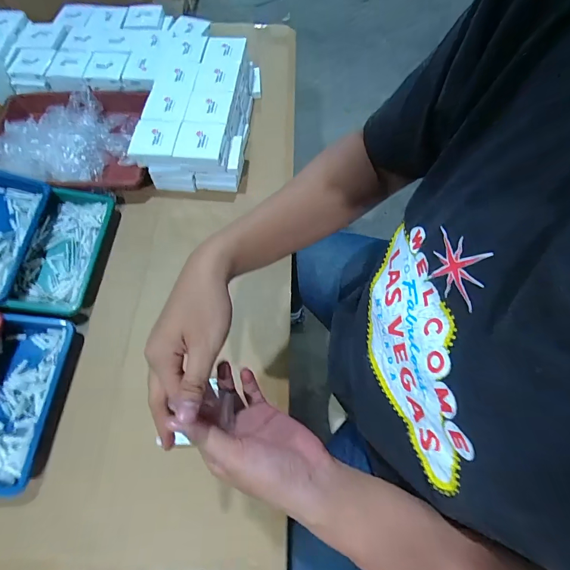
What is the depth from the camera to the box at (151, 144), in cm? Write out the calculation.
Edge pixels: (159, 121), (146, 166)
Real size across the line of sight ~ 8.9 cm
Size in the image = sqrt((159 - 146)**2 + (166 - 121)**2) = 47 px
Focal length ~ 340 px
Depth = focal length * real size / size in the image = 340 * 8.9 / 47 = 64.4 cm
